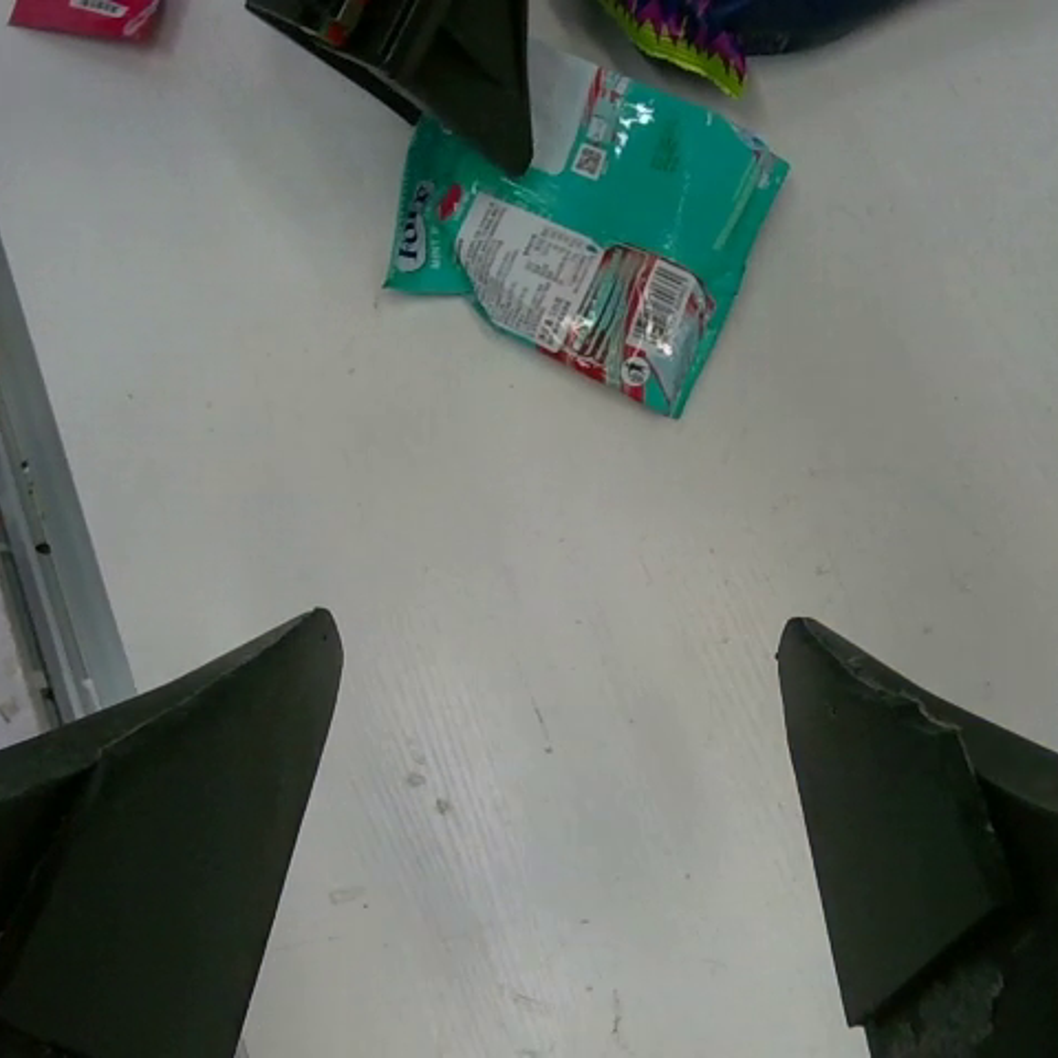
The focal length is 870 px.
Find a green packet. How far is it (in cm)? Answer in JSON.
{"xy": [605, 254], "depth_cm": 35.6}
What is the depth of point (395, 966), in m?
0.337
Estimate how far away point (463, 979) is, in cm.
33.4
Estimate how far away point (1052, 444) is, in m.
0.352
